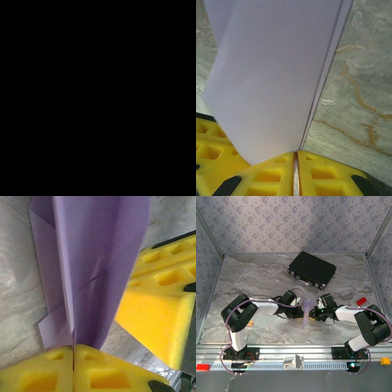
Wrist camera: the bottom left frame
The distance between the camera and the lilac paper plane seen at 97,229 comes out to 9 centimeters.
Seen from the wrist camera, the lilac paper plane seen at 97,229 is offset from the fingertips by 1 centimeter to the right.
Judging by the wrist camera, the tool tip reaches alignment with the lilac paper plane seen at 97,229 by moving up.
